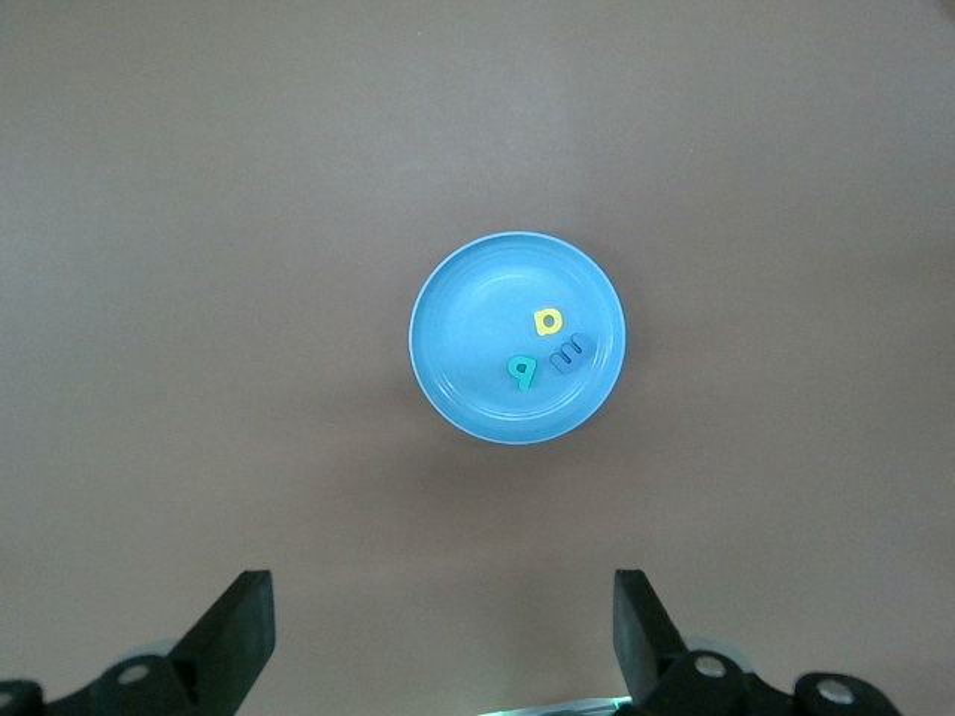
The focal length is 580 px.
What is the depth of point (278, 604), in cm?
60.5
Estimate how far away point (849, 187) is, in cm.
52.1
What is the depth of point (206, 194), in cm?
52.1
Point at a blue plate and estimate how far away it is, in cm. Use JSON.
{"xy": [518, 331], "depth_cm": 54.2}
